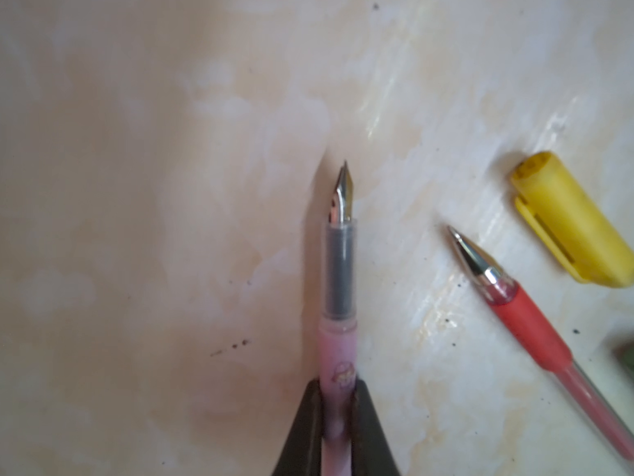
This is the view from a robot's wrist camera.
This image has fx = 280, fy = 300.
what is distance of point (127,388) to the camera
10.2 cm.
what is distance of the lilac-pink pen at (337,336) to the camera
8.2 cm.
what is distance of point (580,394) to the camera
8.9 cm.
what is distance of the yellow cap at (574,221) to the camera
6.7 cm.
what is distance of the red pen at (544,336) to the camera
7.8 cm.
what is distance of point (87,132) to the camera
8.0 cm.
